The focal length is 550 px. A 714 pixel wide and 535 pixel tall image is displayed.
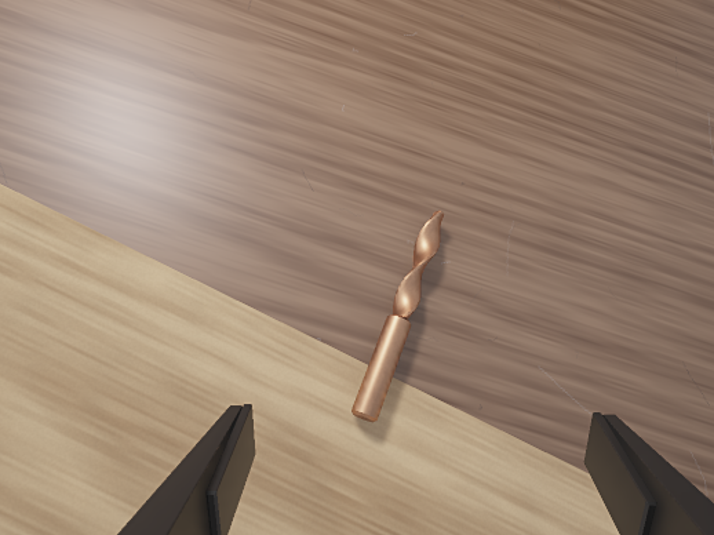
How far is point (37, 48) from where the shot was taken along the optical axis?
0.206m

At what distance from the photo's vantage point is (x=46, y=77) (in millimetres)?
203

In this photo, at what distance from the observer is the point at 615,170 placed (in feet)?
0.753

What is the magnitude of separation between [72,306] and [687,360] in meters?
0.219

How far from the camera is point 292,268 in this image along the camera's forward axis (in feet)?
0.632

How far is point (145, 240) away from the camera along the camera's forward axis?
188 mm

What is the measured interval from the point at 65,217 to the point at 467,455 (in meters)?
0.155

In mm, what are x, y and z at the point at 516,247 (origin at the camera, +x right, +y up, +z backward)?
(62, 8, -209)

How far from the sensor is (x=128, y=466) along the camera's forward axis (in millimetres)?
164

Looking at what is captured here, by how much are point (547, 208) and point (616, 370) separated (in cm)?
6.8

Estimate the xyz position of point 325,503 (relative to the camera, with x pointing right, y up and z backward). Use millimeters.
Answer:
(-9, -73, -168)

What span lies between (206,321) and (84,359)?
0.037 metres

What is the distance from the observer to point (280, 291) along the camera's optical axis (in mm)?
189

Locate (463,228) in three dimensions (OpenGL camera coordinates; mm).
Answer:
(41, 15, -208)

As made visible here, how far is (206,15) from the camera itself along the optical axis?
22.3cm

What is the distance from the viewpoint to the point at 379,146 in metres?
0.215
